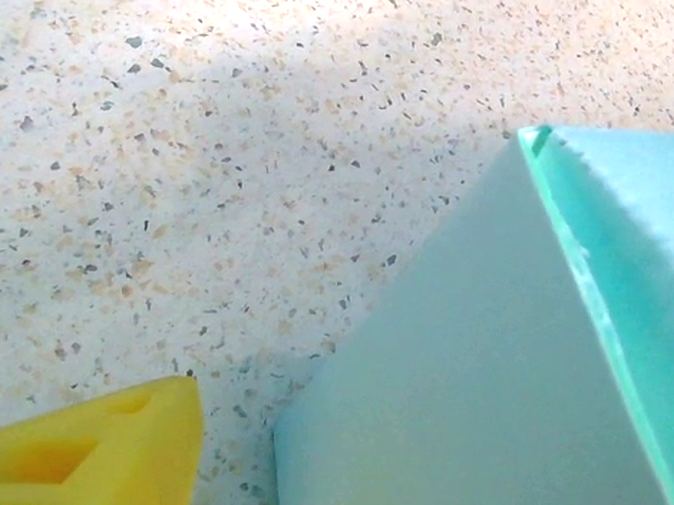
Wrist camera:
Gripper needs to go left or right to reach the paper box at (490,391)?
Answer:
right
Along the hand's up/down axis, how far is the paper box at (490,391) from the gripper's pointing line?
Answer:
up: 0.9 in
